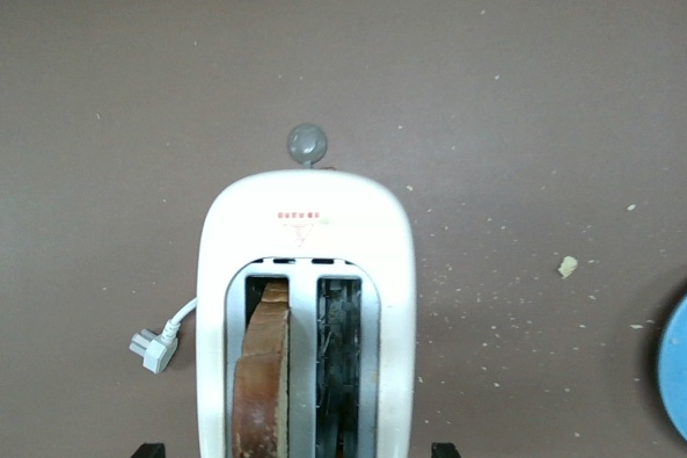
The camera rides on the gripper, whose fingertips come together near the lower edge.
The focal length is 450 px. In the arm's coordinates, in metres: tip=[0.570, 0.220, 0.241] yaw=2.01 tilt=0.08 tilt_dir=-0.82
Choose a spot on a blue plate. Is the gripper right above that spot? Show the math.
Blue plate: at (678, 341)
Where the gripper would land: (324, 366)
Error right in the image ~ 0.303 m
Error up in the image ~ -0.020 m (measured parallel to the ground, though from here the point appears above the landing spot)
Image right, in the arm's axes = (cos(yaw), sin(yaw)) = (cos(2.01), sin(2.01)) = (-0.425, 0.905)
Image up, in the arm's axes = (-sin(yaw), cos(yaw)) = (-0.905, -0.425)
Move = error right * image right + error up * image up = 0.303 * (-0.425, 0.905) + (-0.020) * (-0.905, -0.425) = (-0.111, 0.283) m
Target = tip + move = (0.570, 0.220) + (-0.111, 0.283) = (0.459, 0.503) m
Length of the move = sqrt((-0.111)**2 + 0.283**2) = 0.304 m
Lined up (within 0.02 m)? 0.304 >= 0.02, so no
